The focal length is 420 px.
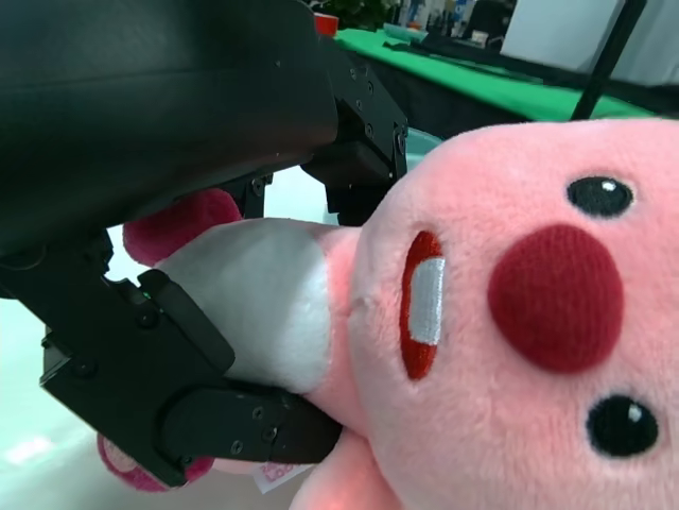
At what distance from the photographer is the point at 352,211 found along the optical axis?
14.4 centimetres

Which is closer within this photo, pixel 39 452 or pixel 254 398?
pixel 254 398

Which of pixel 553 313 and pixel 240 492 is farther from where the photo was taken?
pixel 240 492

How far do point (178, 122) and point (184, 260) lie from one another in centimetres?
4.2

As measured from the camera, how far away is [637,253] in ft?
0.21

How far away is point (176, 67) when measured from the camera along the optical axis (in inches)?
2.42

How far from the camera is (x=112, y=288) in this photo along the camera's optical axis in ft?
0.25

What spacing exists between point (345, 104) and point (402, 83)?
32.22 inches

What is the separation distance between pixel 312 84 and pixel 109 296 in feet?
0.18

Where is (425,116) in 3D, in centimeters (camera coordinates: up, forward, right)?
(28.2, 85.4, 16.4)

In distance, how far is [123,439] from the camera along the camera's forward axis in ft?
0.26

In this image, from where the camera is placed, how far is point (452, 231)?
7.5cm

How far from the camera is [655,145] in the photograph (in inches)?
2.68

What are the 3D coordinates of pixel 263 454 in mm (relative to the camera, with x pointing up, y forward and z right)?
(-44, 93, -18)

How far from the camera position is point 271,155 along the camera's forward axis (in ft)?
0.26

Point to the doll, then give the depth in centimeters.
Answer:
[500, 308], 6.7 centimeters

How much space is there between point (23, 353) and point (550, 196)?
0.755ft

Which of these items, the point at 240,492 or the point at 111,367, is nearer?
the point at 111,367
